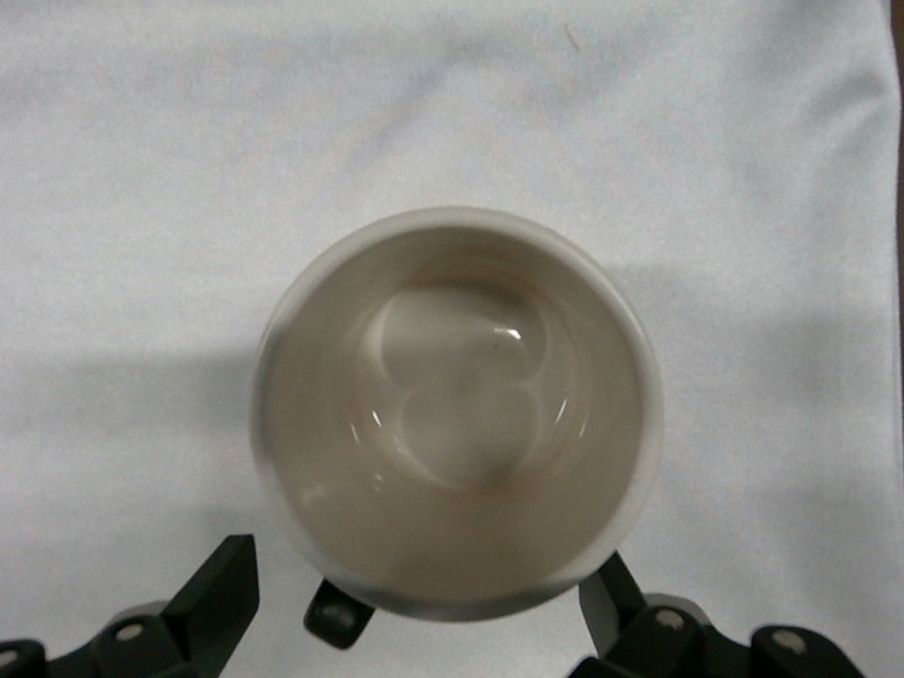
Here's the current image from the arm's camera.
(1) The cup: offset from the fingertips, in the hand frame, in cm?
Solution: 1.2 to the right; 2.8 up; 3.4 forward
